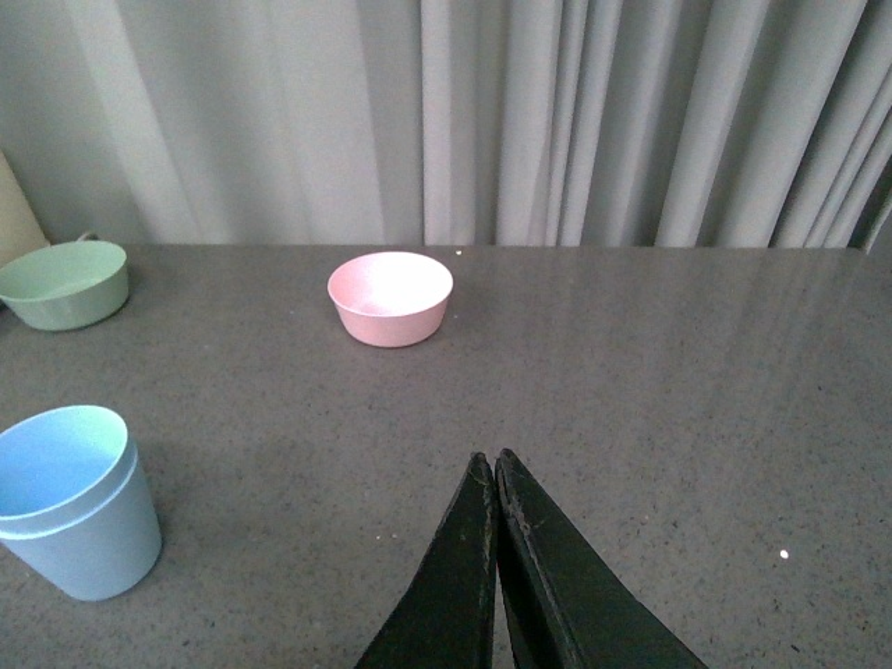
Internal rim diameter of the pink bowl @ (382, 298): 12.1 cm
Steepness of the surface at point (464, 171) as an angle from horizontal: 87 degrees
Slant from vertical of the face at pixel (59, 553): 8 degrees
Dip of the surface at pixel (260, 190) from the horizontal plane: 86 degrees
